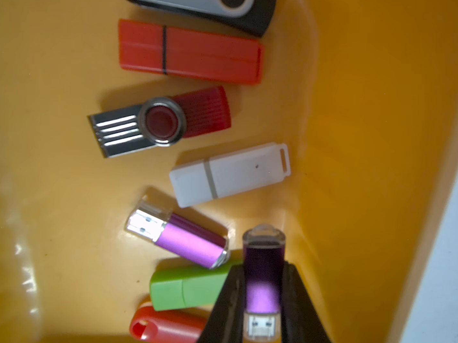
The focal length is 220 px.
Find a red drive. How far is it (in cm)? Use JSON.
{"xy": [165, 50], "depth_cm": 8.4}
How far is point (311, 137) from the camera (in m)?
0.10
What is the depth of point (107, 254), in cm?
11.1
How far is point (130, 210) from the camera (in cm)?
10.7
